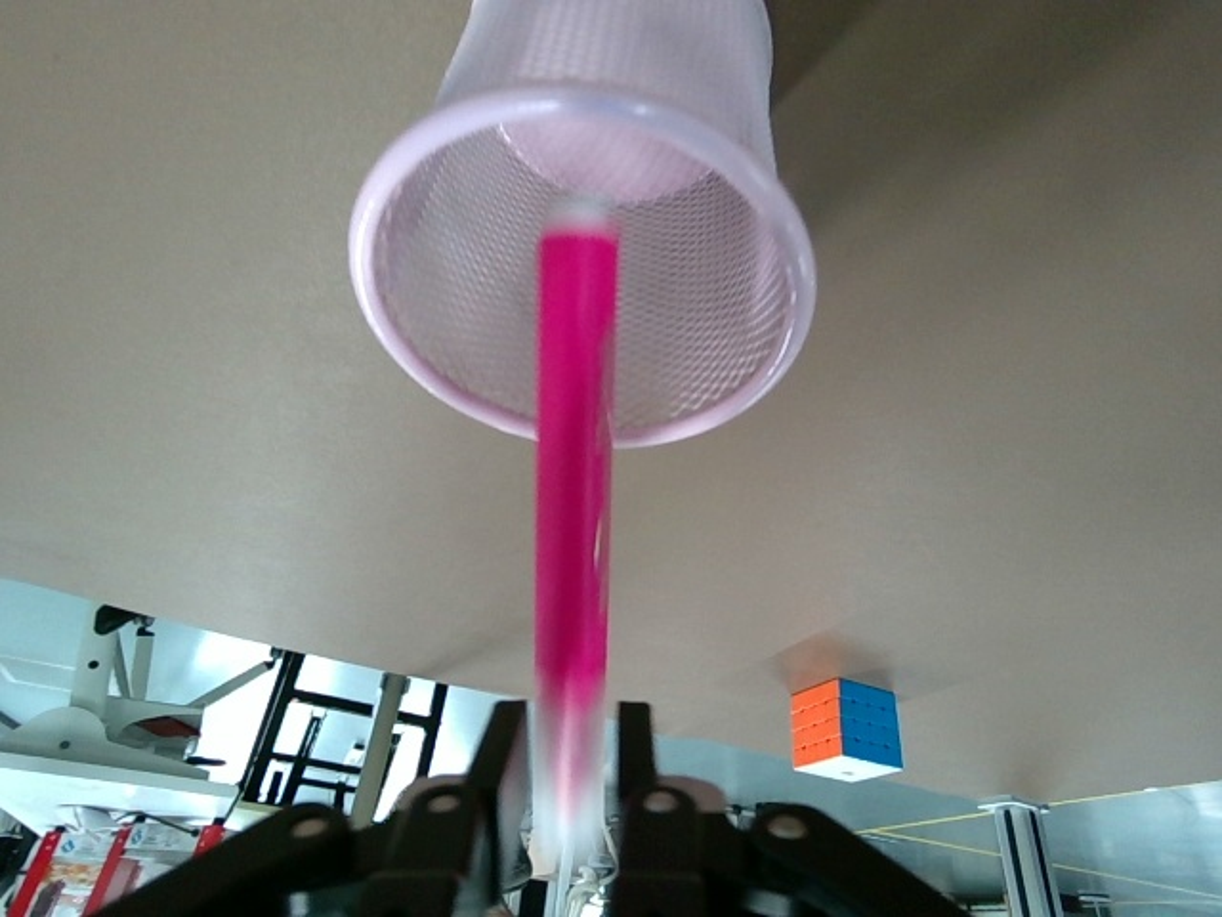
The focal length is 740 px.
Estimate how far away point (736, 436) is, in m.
0.330
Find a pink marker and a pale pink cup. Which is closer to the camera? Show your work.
Pink marker: pixel (577, 480), depth: about 12.8 cm
Pale pink cup: pixel (707, 362), depth: about 17.7 cm
Comparison: 12.8 < 17.7
Closer: pink marker
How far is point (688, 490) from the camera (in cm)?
36.8
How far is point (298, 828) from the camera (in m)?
0.108
